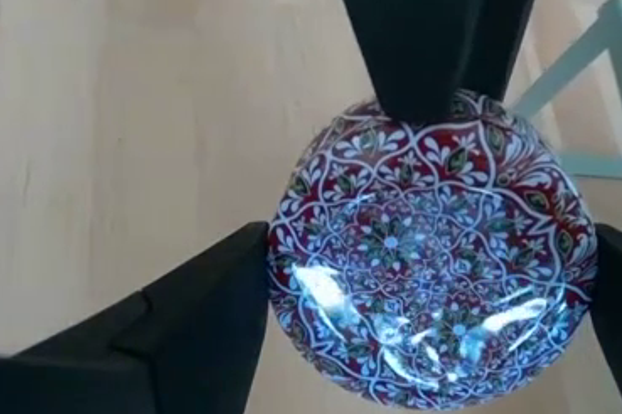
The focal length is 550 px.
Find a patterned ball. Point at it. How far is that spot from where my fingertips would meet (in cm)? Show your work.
Where the fingertips would meet: at (434, 248), depth ≈ 10.9 cm
Patterned ball: at (435, 243), depth ≈ 9.7 cm
Ahead = object depth - fingertip depth = 9.7 - 10.9 = -1.2 cm
Right of the fingertips ≈ -0.1 cm
Down from the fingertips ≈ -0.3 cm
Straight-line distance = √(ahead² + right² + down²) = √((-1.2)² + (-0.1)² + (-0.3)²) = 1.2 cm
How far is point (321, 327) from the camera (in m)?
0.099
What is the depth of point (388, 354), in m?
0.099
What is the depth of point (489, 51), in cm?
13.6
